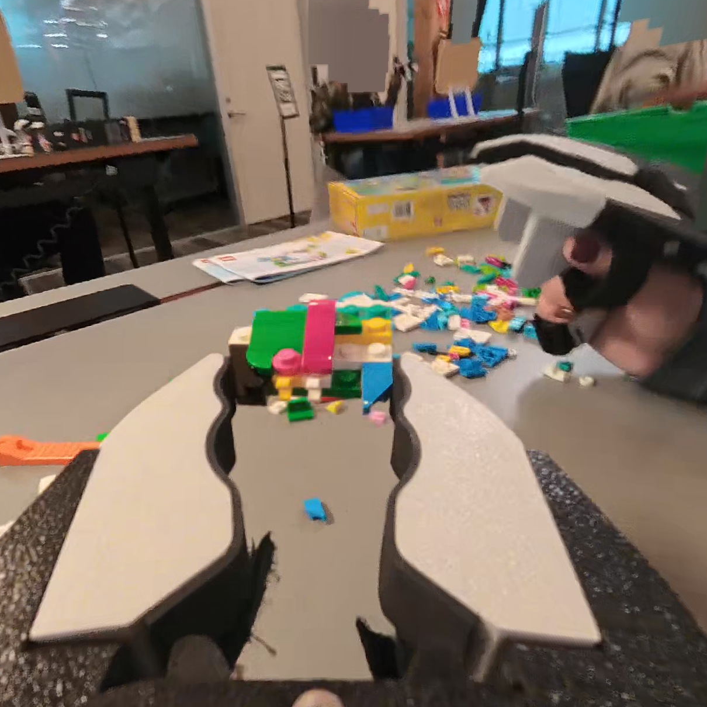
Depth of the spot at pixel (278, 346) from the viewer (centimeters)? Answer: Approx. 12.9 cm
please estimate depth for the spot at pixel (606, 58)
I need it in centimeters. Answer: Approx. 214.4 cm
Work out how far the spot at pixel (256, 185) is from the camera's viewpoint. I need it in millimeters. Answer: Approx. 4410 mm
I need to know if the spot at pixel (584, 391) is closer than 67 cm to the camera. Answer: Yes
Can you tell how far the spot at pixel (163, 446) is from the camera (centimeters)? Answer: Approx. 8.8 cm
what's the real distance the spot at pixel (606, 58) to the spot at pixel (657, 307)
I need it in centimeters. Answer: Approx. 235.9 cm
